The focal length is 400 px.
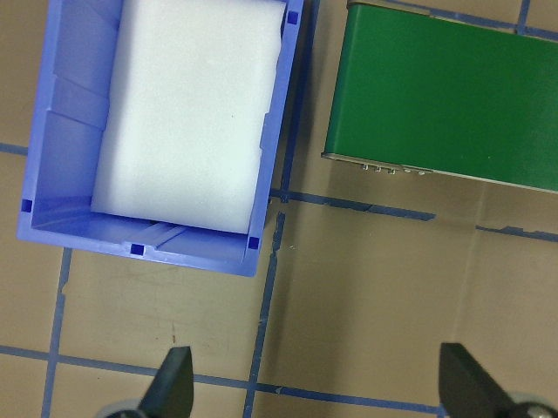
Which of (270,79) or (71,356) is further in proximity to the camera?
(71,356)

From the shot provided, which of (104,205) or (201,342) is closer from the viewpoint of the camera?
(104,205)

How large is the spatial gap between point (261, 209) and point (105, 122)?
8.37 inches

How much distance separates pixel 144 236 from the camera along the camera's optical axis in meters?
0.38

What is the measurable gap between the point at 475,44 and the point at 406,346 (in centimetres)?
34.8

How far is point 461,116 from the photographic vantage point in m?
0.41

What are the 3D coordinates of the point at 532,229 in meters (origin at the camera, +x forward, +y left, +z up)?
(0.489, -0.303, -0.024)

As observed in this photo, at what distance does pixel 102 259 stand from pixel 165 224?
0.330ft

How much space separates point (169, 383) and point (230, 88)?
1.214 ft

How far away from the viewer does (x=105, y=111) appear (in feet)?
1.41

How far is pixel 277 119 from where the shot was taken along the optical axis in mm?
338

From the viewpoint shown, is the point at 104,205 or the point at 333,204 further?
the point at 333,204

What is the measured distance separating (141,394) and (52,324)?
136mm

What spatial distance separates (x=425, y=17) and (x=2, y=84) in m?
0.47

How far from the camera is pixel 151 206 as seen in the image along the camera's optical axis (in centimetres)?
44.1

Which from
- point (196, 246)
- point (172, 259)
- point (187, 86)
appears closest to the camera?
point (172, 259)

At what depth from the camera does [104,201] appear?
0.44 m

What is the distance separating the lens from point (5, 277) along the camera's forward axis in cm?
47.8

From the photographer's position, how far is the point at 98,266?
0.48 metres

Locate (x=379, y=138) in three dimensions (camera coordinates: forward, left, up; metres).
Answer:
(0.405, -0.097, 0.072)

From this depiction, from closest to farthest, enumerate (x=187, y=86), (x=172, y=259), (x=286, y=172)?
(x=172, y=259), (x=187, y=86), (x=286, y=172)

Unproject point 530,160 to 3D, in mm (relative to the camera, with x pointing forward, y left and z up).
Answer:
(411, -253, 50)

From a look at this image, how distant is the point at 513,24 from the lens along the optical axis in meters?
0.47
